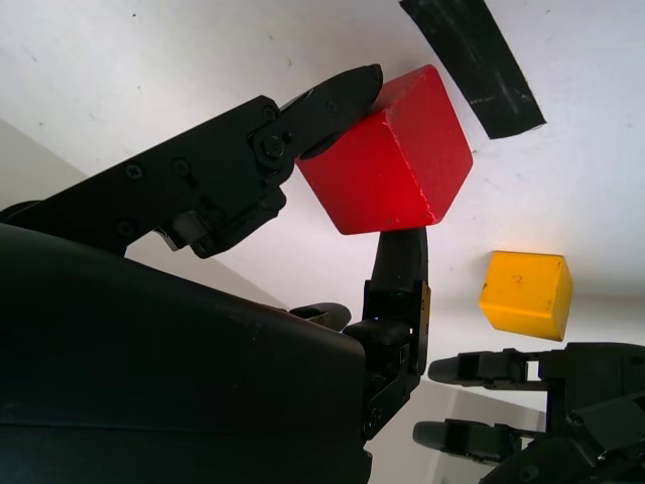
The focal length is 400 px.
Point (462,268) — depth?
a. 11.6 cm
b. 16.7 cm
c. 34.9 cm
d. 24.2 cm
c
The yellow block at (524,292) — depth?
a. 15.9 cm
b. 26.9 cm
b
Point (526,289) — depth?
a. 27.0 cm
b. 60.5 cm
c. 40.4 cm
a
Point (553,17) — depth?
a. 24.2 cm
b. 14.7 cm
b
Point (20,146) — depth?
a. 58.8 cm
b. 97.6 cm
a
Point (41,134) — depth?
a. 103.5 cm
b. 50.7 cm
b
